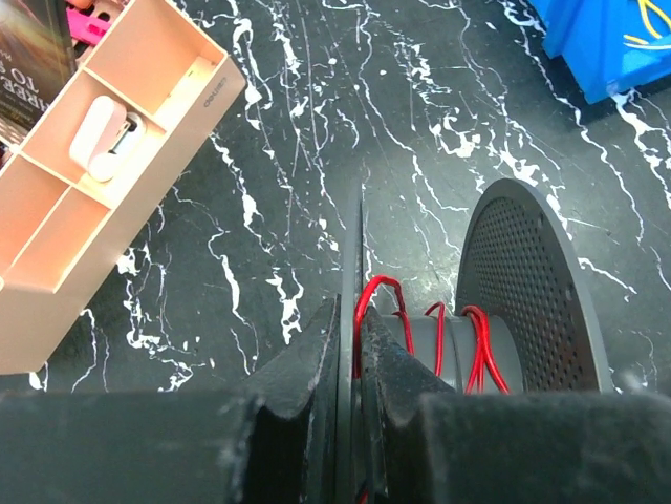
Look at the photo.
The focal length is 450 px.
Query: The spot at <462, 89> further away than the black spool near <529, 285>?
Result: Yes.
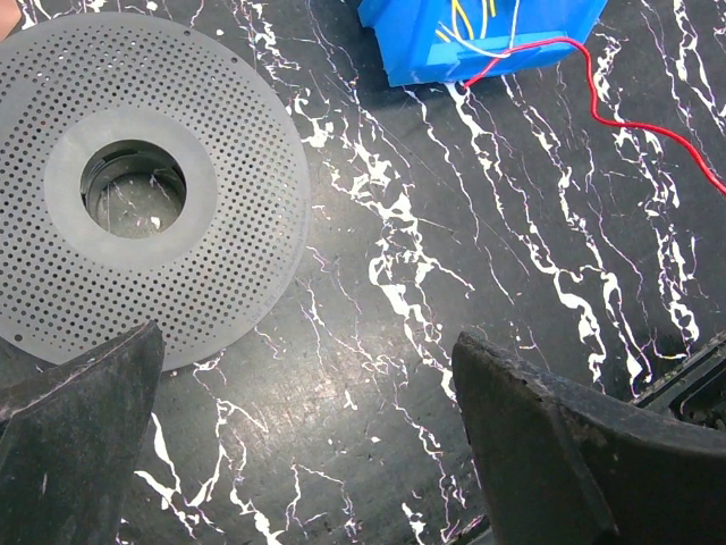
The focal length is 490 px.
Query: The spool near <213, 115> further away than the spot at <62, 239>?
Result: Yes.
